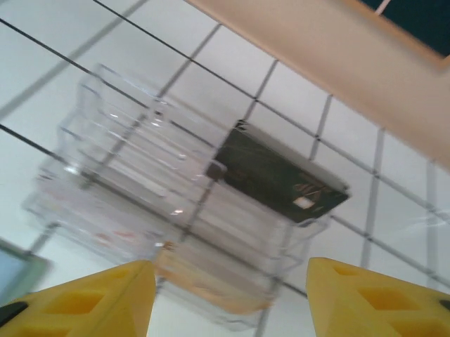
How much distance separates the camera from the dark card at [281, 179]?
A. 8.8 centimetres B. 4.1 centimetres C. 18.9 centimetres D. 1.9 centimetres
C

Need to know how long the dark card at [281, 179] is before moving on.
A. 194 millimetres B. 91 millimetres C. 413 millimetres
B

